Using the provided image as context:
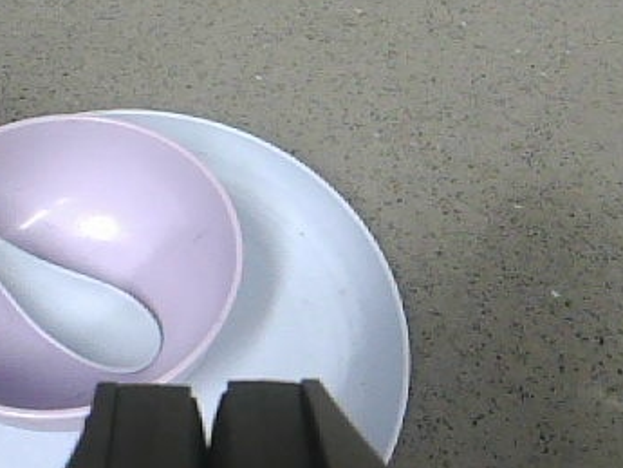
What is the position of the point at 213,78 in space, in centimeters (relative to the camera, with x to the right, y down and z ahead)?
(-5.1, -8.3, 47.0)

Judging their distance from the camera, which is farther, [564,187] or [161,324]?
[564,187]

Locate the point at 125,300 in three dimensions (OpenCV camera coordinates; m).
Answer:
(-0.078, 0.028, 0.372)

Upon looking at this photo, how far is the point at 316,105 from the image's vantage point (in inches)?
18.45

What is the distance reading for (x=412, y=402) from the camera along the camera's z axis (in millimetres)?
377

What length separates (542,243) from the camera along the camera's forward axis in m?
0.438

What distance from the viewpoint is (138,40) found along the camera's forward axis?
0.480 metres

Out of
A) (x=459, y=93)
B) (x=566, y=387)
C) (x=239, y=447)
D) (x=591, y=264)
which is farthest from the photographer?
(x=459, y=93)

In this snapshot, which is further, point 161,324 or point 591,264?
point 591,264

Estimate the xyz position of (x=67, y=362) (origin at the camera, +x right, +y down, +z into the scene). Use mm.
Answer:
(-98, 52, 355)

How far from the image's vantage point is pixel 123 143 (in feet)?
1.203

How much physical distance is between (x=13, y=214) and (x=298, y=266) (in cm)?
12.6

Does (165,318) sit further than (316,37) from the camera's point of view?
No

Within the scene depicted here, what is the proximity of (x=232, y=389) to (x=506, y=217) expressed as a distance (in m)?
0.349

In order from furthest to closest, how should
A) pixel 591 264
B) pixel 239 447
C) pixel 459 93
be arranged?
pixel 459 93, pixel 591 264, pixel 239 447

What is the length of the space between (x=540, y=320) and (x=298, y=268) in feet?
0.359

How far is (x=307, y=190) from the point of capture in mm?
402

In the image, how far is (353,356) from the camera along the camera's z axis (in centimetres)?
37.1

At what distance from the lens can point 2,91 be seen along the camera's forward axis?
44.4 cm

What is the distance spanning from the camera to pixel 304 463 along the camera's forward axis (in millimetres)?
99

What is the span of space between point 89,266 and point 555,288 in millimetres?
210

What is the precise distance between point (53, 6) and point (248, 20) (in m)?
0.110

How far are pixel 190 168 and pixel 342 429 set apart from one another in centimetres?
26.8
